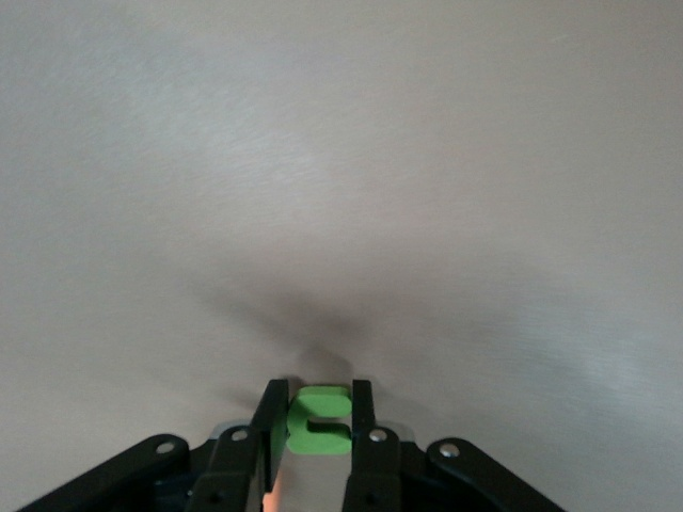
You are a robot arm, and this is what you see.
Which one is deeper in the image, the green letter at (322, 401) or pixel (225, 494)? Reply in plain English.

the green letter at (322, 401)

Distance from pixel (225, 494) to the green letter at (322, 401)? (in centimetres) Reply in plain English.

Just about 6.5 centimetres.

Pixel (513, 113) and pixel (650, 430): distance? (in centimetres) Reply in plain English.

approx 13.9 centimetres

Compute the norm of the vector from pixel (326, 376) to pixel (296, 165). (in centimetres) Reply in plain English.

Approximately 8.3 centimetres.

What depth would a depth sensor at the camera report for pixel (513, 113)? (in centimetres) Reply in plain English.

I'd estimate 15.6 centimetres.

